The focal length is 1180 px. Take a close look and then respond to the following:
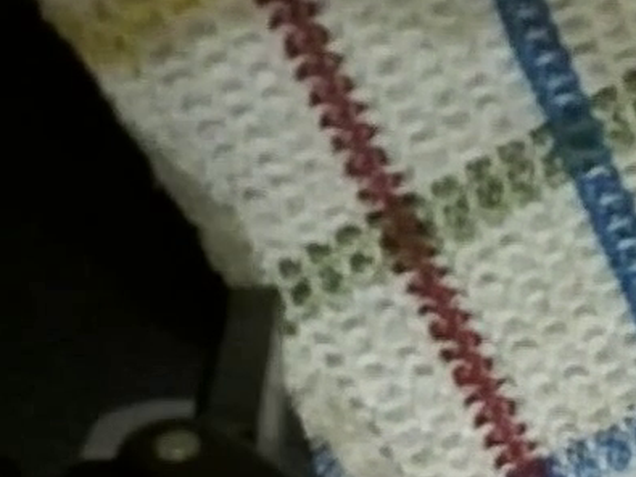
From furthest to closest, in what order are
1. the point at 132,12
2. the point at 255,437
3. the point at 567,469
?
1. the point at 567,469
2. the point at 132,12
3. the point at 255,437

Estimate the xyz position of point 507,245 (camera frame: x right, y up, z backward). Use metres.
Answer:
(0.027, -0.001, -0.168)

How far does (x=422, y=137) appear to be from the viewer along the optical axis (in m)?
0.163

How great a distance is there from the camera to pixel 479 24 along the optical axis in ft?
0.532

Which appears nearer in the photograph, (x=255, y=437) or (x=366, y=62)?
(x=255, y=437)

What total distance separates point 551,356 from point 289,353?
0.039m

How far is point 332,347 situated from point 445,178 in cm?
2.9

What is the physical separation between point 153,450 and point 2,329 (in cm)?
5.4

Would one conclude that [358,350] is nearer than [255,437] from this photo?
No

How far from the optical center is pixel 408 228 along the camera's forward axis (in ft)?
0.542

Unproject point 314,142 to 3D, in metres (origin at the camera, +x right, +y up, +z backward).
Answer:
(0.000, 0.013, -0.161)

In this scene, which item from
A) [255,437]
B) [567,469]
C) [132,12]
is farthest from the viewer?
[567,469]

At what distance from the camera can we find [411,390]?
0.169 metres

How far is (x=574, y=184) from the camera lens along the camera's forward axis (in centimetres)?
16.8

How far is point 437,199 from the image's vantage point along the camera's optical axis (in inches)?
6.50

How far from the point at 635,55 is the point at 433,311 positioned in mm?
47

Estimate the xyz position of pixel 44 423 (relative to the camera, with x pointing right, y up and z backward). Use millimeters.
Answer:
(-37, -25, -165)

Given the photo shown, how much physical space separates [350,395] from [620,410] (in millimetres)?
41

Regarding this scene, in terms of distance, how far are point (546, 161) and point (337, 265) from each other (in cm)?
3.3

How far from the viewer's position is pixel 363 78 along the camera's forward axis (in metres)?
0.161

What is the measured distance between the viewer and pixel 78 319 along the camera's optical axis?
0.163m

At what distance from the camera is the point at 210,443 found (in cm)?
11.7
